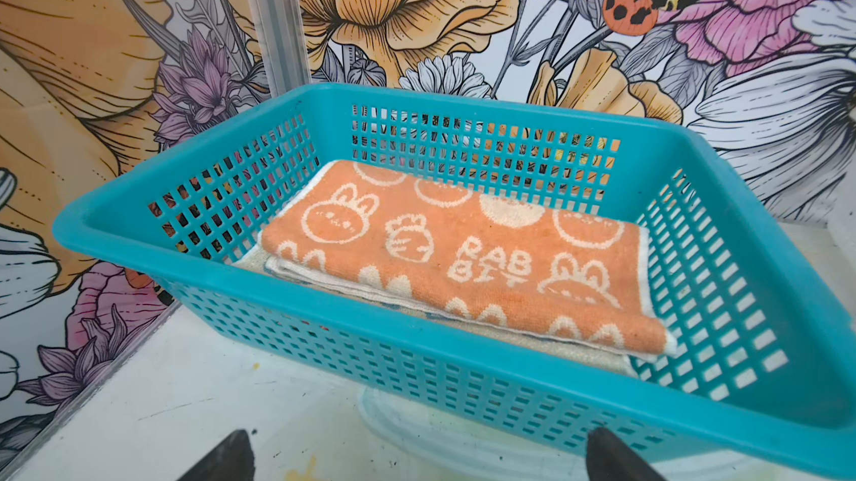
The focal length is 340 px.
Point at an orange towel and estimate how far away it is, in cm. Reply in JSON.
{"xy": [452, 259], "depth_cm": 23.8}
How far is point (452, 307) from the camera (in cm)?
20.0
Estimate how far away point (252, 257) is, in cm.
24.5
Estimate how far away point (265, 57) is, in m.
0.397
